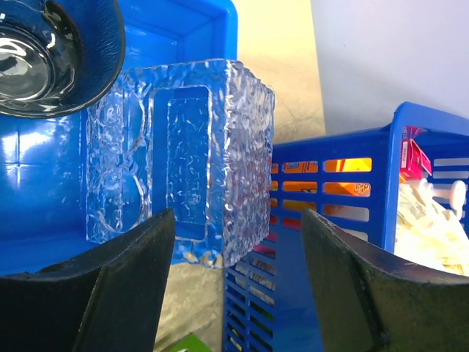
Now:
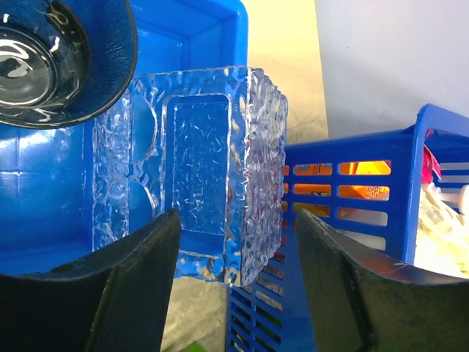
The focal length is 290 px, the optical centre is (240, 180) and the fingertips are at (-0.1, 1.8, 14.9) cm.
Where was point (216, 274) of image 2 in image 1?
[198, 257]
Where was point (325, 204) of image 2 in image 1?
[312, 201]
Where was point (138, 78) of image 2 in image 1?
[127, 73]
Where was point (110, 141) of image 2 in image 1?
[103, 133]
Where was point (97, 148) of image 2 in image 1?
[90, 140]
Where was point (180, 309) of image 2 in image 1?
[176, 301]
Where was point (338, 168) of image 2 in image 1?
[323, 165]
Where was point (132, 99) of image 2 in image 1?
[125, 94]
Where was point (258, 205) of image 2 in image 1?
[239, 192]
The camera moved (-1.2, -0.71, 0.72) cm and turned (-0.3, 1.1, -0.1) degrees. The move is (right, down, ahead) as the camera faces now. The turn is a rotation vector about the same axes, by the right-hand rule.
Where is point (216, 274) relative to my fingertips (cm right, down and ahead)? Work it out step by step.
In image 1: (198, 257)
Lens distortion: small
With the camera's turn undone = (198, 257) rotated by (0.3, -1.1, 0.1) degrees = (192, 256)
Disparity in x = 192 − 216 = -24 px
Pixels from centre = 192 − 240 = -48 px
Depth = (focal length × move right − pixels from centre × move ahead) ÷ disparity = (290 × (-1.2) − (-48) × 0.72) ÷ (-24) = (-348 − (-34.56)) ÷ (-24) = -313.44 ÷ (-24) = 13.1 cm
Right of the camera = (x − centre x) × depth ÷ focal length = (216 − 240) × 13.1 ÷ 290 = -1.1 cm
Down from the camera = (y − centre y) × depth ÷ focal length = (274 − 180) × 13.1 ÷ 290 = 4.2 cm
Offset = (right, down, depth) − fingertips = (-1.1, 4.2, 13.1) − (-0.1, 1.8, 14.9) = (-1.0, 2.4, -1.8) cm
Would closing now pinch that exact spot? maybe
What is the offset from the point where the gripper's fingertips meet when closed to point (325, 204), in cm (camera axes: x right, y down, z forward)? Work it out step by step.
In image 1: (312, 201)
Lens distortion: small
With the camera's turn undone = (312, 201) rotated by (0.3, -1.1, 0.1) degrees = (306, 200)
Disparity in x = 306 − 325 = -19 px
Pixels from centre = 306 − 240 = 66 px
Depth = (focal length × move right − pixels from centre × move ahead) ÷ disparity = (290 × (-1.2) − 66 × 0.72) ÷ (-19) = (-348 − 47.52) ÷ (-19) = -395.52 ÷ (-19) = 20.8 cm
Right of the camera = (x − centre x) × depth ÷ focal length = (325 − 240) × 20.8 ÷ 290 = 6.1 cm
Down from the camera = (y − centre y) × depth ÷ focal length = (204 − 180) × 20.8 ÷ 290 = 1.7 cm
Offset = (right, down, depth) − fingertips = (6.1, 1.7, 20.8) − (-0.1, 1.8, 14.9) = (6.2, -0.1, 5.9) cm
Would closing now pinch that exact spot? no
